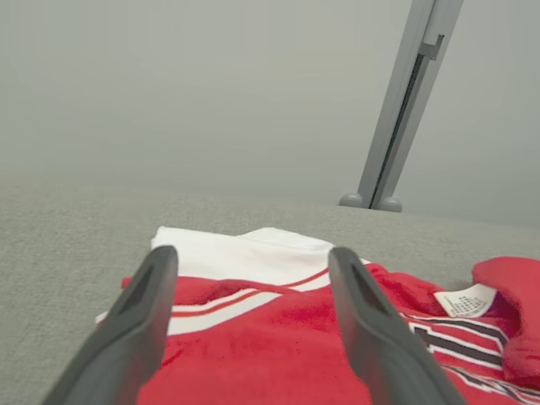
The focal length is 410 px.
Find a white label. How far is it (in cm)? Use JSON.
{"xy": [468, 303], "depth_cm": 23.3}
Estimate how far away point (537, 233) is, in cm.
38.5
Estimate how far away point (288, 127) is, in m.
0.636
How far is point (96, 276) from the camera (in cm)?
25.6
